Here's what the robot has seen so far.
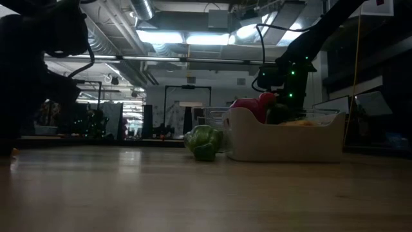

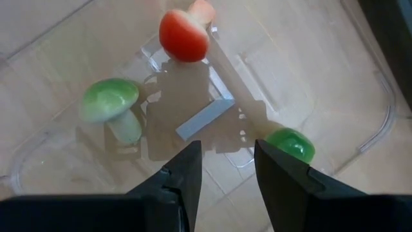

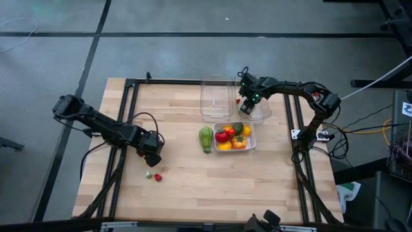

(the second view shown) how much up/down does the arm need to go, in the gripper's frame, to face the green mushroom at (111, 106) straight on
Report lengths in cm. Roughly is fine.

up by 3

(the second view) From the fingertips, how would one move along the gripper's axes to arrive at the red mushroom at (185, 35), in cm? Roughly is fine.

left by 2; up by 6; forward by 1

